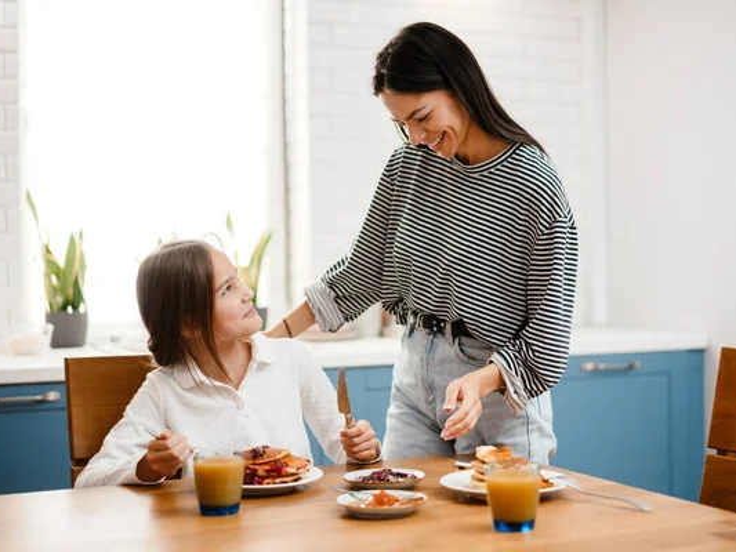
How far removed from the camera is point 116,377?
217cm

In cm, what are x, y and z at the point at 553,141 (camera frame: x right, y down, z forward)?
(72, -52, 419)

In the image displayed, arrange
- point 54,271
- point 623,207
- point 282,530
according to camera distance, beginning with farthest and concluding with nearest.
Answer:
point 623,207 → point 54,271 → point 282,530

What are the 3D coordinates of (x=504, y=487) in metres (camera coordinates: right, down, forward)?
(0.19, 0.29, 1.46)

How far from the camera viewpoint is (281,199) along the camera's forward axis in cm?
387

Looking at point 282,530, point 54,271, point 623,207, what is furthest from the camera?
point 623,207

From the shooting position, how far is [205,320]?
2098 mm

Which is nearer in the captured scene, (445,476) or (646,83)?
(445,476)

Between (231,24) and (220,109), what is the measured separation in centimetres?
31

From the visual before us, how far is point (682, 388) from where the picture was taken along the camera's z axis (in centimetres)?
370

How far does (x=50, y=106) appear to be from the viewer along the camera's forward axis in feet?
11.9

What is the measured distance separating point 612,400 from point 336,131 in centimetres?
132

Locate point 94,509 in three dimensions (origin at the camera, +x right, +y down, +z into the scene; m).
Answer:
(-0.42, 0.36, 1.68)

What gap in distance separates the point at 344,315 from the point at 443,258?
363 mm

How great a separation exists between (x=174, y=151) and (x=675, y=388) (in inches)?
75.5

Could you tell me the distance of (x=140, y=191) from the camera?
3.73 meters

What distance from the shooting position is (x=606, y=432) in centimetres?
361

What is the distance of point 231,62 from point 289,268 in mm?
763

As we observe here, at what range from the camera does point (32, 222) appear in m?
3.55

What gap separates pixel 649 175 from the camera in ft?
13.1

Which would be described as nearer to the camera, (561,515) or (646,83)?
(561,515)

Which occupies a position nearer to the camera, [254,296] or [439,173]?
[439,173]

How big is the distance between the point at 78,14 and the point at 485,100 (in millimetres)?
2090
